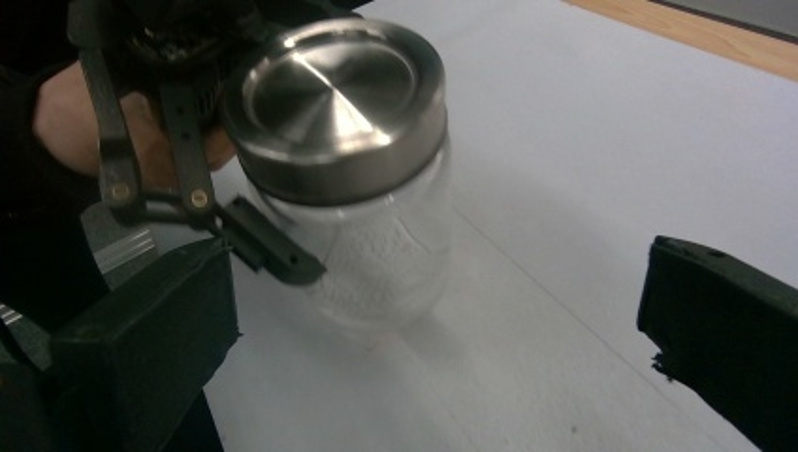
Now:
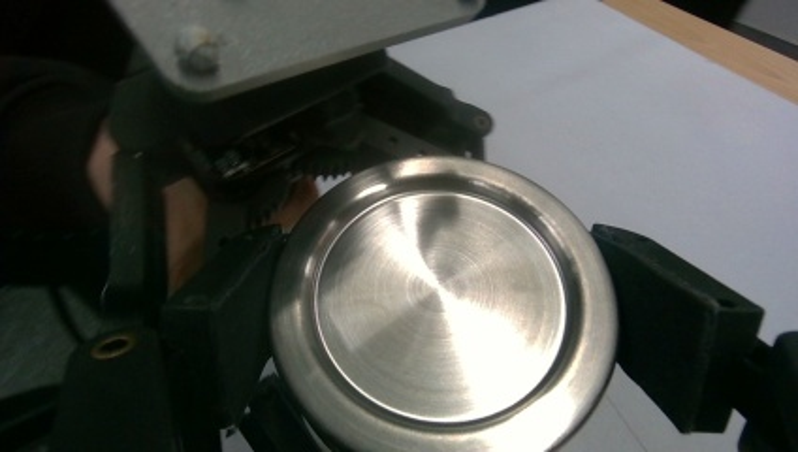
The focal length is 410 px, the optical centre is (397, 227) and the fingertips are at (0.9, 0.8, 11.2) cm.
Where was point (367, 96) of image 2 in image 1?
[264, 7]
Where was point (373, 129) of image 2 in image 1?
[274, 29]
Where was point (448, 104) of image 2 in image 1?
[327, 7]
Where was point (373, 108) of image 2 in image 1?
[271, 16]
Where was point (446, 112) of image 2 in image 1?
[326, 12]
